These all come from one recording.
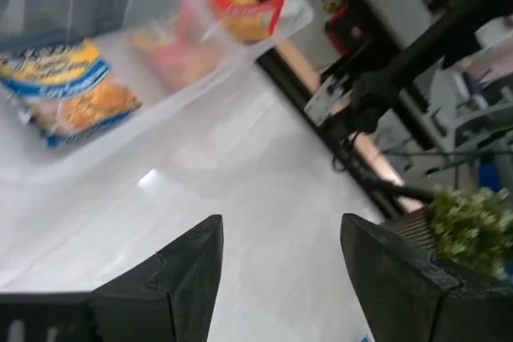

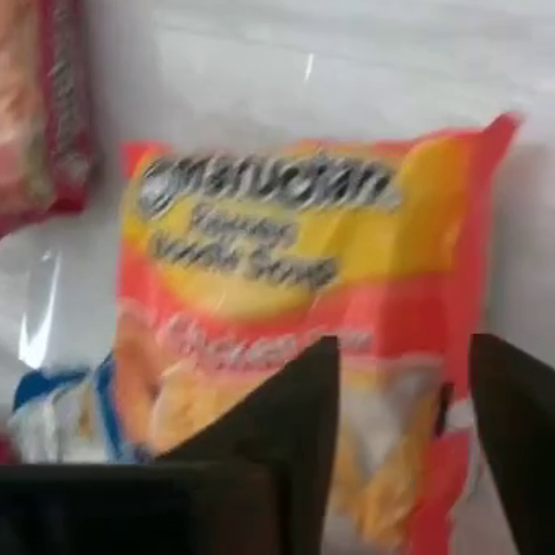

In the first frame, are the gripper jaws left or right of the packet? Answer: Right
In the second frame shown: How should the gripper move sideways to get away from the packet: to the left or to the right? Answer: Right
